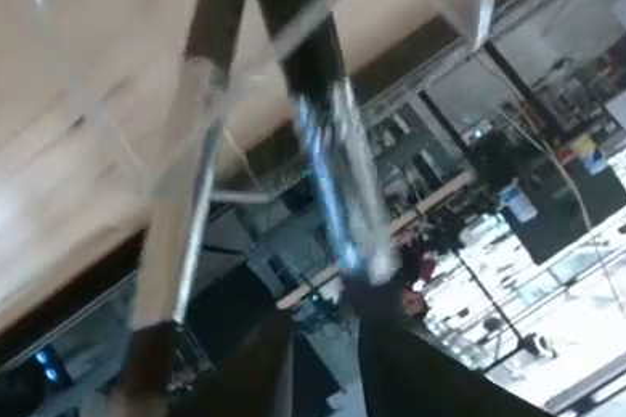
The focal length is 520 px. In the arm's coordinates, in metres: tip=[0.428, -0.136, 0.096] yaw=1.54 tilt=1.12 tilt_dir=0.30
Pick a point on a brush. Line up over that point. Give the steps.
Brush: at (326, 138)
Where the gripper would land: above the image
Offset right in the image ≈ 0.015 m
Offset up in the image ≈ 0.028 m, ignoring height (the point only appears below the landing spot because of the viewpoint)
Image right, in the arm's axes = (cos(yaw), sin(yaw)) = (cos(1.54), sin(1.54)) = (0.031, 1.000)
Image up, in the arm's axes = (-sin(yaw), cos(yaw)) = (-1.000, 0.031)
Move = offset right × image right + offset up × image up = 0.015 × (0.031, 1.000) + 0.028 × (-1.000, 0.031) = (-0.028, 0.016) m
Goal = tip + move = (0.428, -0.136) + (-0.028, 0.016) = (0.400, -0.120) m
Distance to move = √((-0.028)² + 0.016²) = 0.032 m
Already lined up (within 0.02 m)? 0.032 ≥ 0.02, so no
